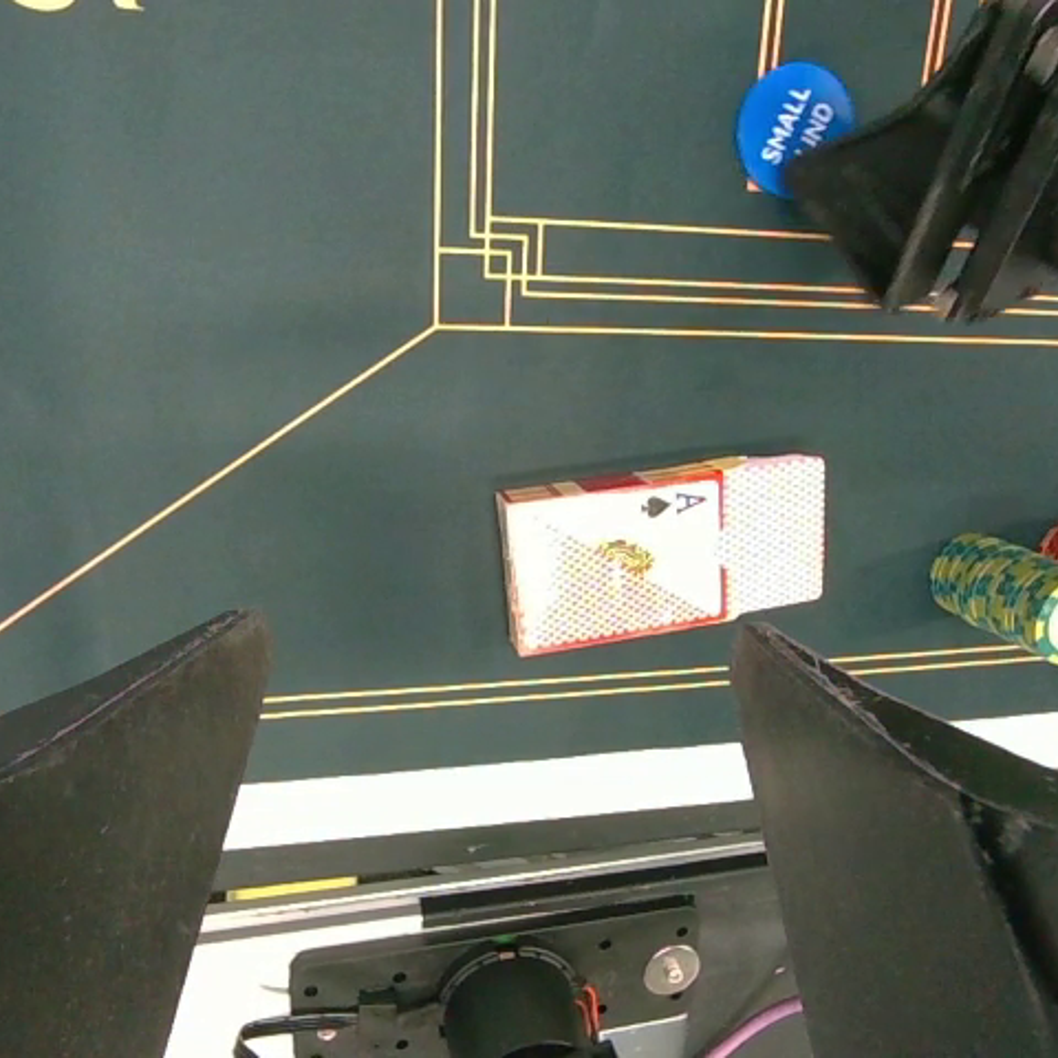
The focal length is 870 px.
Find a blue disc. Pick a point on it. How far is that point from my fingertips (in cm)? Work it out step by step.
Where the fingertips would meet: at (495, 638), depth ≈ 14.9 cm
Blue disc: at (796, 109), depth ≈ 32.6 cm
Ahead = object depth - fingertip depth = 32.6 - 14.9 = 17.7 cm
Right of the fingertips ≈ 10.8 cm
Down from the fingertips ≈ -18.0 cm
Total distance = sqrt(ahead^2 + right^2 + down^2) = sqrt(17.7^2 + 10.8^2 + (-18.0)^2) = 27.5 cm
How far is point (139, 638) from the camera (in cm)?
33.7
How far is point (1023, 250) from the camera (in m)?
0.256
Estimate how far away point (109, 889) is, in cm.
9.7
